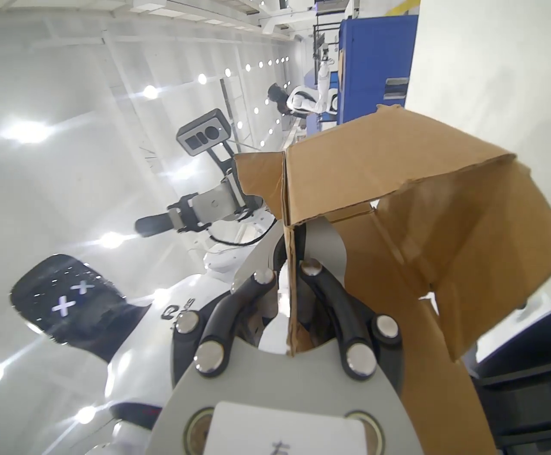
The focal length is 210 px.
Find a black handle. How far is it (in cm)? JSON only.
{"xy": [148, 226], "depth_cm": 22.3}
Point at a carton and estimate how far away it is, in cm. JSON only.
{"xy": [459, 223], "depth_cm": 11.0}
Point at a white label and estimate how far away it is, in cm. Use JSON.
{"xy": [239, 428], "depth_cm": 4.6}
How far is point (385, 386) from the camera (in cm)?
5.2
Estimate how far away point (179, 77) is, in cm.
409.4
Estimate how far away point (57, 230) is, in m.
2.696
